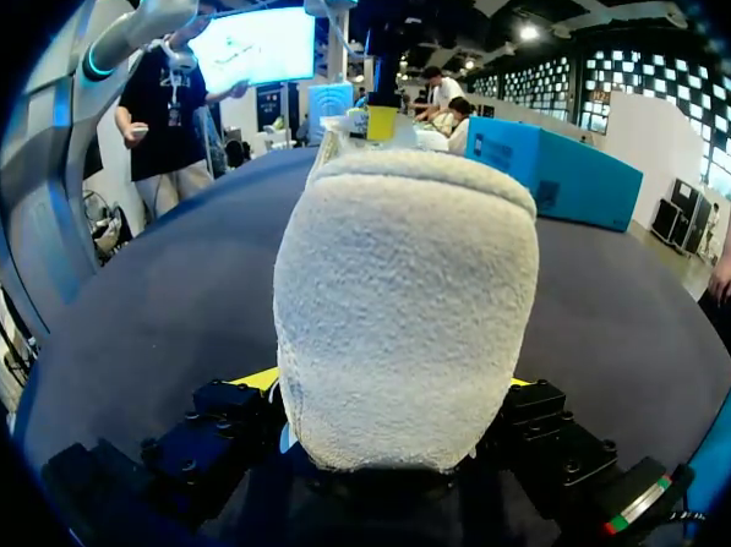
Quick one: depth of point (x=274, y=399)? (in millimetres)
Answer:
80 mm
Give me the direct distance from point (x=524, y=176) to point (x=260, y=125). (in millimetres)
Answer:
4960 mm
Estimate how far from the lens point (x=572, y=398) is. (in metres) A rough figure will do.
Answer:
0.11 m
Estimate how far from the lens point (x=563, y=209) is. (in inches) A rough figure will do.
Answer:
13 in
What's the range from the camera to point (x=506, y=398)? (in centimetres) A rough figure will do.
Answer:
7 cm
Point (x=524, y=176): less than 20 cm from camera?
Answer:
no
